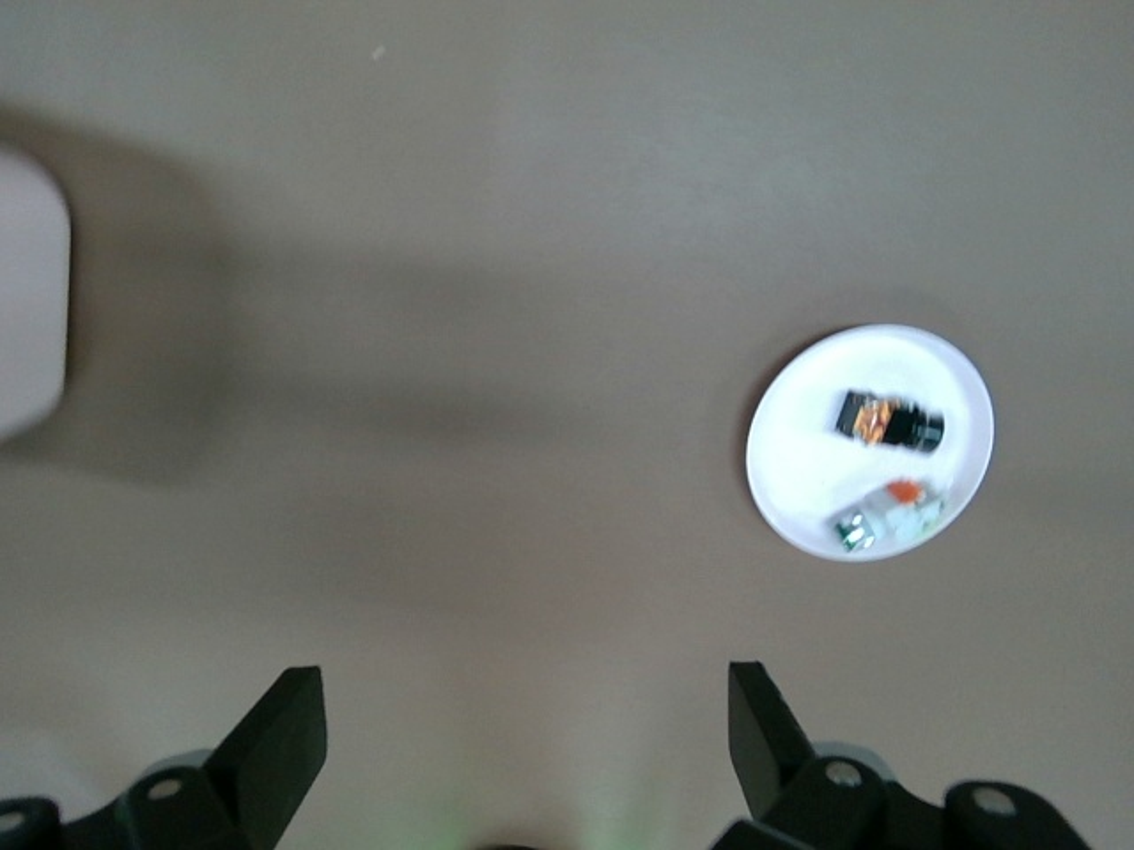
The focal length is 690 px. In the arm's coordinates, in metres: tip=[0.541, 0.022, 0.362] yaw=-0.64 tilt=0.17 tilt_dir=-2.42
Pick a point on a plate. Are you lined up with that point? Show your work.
Plate: at (808, 473)
Spot straight below the gripper: (568, 369)
Offset right in the picture ≈ 0.186 m
Offset up in the picture ≈ -0.084 m
Picture right, in the arm's axes = (cos(yaw), sin(yaw)) = (cos(-0.64), sin(-0.64)) = (0.802, -0.597)
Picture up, in the arm's axes = (-sin(yaw), cos(yaw)) = (0.597, 0.802)
Move = offset right × picture right + offset up × picture up = 0.186 × (0.802, -0.597) + (-0.084) × (0.597, 0.802) = (0.099, -0.178) m
Goal = tip + move = (0.541, 0.022) + (0.099, -0.178) = (0.640, -0.156) m
Length of the move = √(0.099² + (-0.178)²) = 0.204 m
Lined up (within 0.02 m)? 0.204 ≥ 0.02, so no
